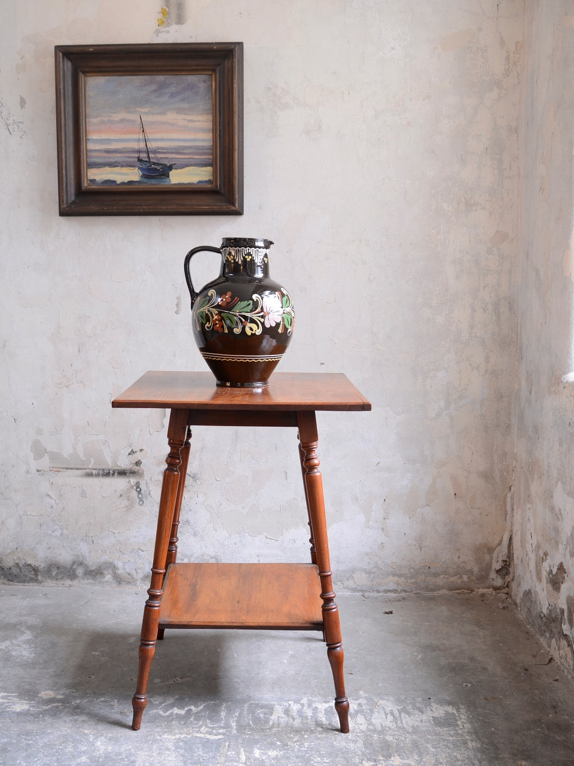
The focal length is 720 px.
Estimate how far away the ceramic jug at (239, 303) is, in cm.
179.0
